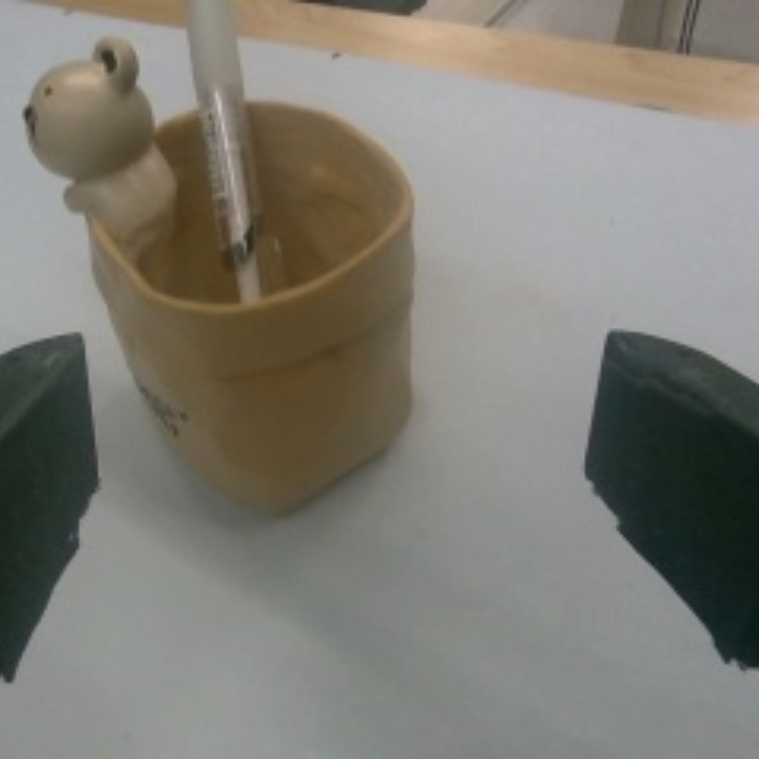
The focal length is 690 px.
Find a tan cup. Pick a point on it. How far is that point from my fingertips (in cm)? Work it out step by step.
Where the fingertips would meet: at (347, 419), depth ~ 11.2 cm
Tan cup: at (273, 377), depth ~ 14.1 cm
Forward = object depth - fingertip depth = 14.1 - 11.2 = 2.9 cm
Right of the fingertips ~ -1.3 cm
Down from the fingertips ~ -0.7 cm
Straight-line distance = sqrt(forward**2 + right**2 + down**2) = sqrt(2.9**2 + (-1.3)**2 + (-0.7)**2) = 3.3 cm
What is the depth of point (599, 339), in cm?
21.3
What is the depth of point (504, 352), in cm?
21.3
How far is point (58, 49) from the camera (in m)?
0.405
